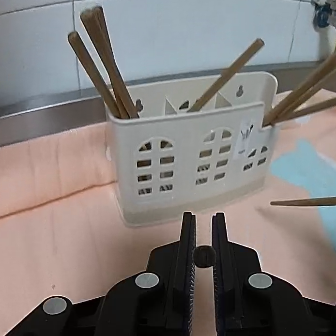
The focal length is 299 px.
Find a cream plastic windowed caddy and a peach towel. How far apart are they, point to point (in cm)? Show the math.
Cream plastic windowed caddy: at (192, 163), depth ≈ 29.9 cm
Peach towel: at (32, 221), depth ≈ 30.5 cm
Difference across the image ≈ 20.5 cm
Depth difference = 30.5 − 29.9 = 0.6 cm
Total distance = √(difference across the image² + depth difference²) = √(20.5² + 0.6²) = 20.5 cm
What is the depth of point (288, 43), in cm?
45.5
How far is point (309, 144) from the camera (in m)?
0.491
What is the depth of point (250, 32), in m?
0.408
